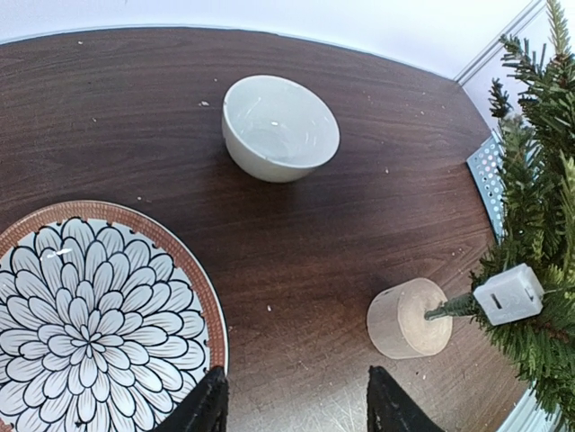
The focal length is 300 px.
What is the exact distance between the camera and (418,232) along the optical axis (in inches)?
14.70

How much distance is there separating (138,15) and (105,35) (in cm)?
6.7

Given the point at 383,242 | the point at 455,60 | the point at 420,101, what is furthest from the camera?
the point at 455,60

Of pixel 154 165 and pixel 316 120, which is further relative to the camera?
pixel 316 120

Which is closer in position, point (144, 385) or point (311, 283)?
point (144, 385)

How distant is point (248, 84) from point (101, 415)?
0.313m

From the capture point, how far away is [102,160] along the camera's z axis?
24.5 cm

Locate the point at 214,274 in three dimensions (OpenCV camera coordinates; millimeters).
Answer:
(-69, 41, 249)

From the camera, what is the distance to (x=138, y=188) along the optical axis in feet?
0.821

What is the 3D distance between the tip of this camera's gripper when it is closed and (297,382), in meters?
0.166

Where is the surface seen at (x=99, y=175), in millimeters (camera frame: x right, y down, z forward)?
(-182, -47, 238)

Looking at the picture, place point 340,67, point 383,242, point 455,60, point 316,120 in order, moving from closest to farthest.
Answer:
point 316,120, point 383,242, point 340,67, point 455,60

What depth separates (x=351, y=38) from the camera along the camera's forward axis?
1.742 feet

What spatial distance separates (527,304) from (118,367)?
24.7cm

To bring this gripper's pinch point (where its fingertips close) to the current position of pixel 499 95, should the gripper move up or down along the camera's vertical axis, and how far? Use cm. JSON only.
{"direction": "up", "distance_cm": 12.2}

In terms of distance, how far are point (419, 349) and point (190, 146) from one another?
0.969 feet

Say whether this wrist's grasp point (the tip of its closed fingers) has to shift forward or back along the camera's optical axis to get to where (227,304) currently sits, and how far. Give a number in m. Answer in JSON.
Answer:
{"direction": "forward", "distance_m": 0.150}

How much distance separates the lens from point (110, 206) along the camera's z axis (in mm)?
197

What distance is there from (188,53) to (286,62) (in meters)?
0.148

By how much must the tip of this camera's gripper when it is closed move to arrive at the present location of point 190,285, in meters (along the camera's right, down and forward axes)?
(-0.078, -0.009, 0.117)

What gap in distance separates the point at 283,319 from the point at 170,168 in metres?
0.177

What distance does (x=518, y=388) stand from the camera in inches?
13.53

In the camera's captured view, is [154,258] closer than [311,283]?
Yes

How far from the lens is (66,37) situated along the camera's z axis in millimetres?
278

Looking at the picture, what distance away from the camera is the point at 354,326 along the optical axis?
0.281 metres

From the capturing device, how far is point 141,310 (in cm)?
20.3

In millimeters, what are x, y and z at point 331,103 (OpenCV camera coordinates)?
(51, -177, 412)
